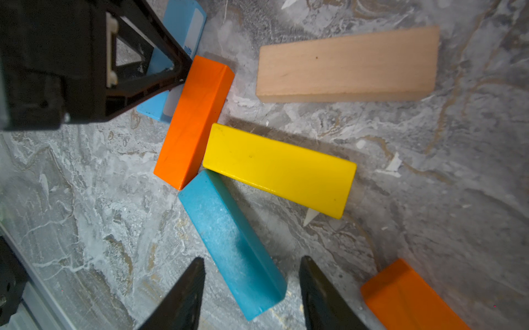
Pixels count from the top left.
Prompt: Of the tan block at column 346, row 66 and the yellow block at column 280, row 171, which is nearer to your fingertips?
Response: the yellow block

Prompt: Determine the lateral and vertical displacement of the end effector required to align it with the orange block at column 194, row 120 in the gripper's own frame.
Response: left: 4.3 cm, then up: 5.4 cm

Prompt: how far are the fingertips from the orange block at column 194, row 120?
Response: 9.7 cm

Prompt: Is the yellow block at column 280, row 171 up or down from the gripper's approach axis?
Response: up

